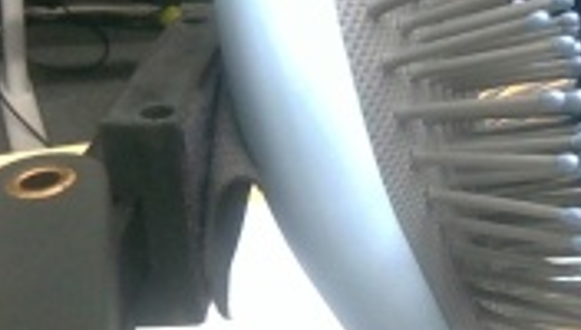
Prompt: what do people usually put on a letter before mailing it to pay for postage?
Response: a stamp

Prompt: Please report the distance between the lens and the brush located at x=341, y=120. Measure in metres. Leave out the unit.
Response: 0.087

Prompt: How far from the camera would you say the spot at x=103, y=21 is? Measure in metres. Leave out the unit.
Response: 2.036

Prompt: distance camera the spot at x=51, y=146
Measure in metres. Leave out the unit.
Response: 1.565

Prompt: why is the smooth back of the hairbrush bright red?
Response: it's not red, it's pale blue

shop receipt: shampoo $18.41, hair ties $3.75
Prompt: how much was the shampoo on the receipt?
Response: the shampoo cost $18.41.

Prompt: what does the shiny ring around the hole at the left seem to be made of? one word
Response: metal

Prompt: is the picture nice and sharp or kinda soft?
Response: kinda soft and blurry

